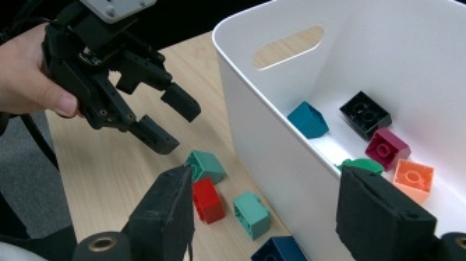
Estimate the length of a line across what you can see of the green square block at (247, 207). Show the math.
Physical size ≈ 3.9 cm
Endpoints: (239, 195), (264, 230)
Size in pixels = √((264 − 239)² + (230 − 195)²) = 43 px
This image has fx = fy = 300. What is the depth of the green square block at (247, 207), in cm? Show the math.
Distance from the camera = focal length × physical size / size in pixels = 300 × 3.9 / 43 = 27.2 cm
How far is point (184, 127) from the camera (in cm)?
38.5
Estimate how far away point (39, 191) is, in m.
1.12
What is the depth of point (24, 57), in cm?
24.3
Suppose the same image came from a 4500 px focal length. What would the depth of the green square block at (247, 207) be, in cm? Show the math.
Distance from the camera = focal length × physical size / size in pixels = 4500 × 3.9 / 43 = 408.1 cm
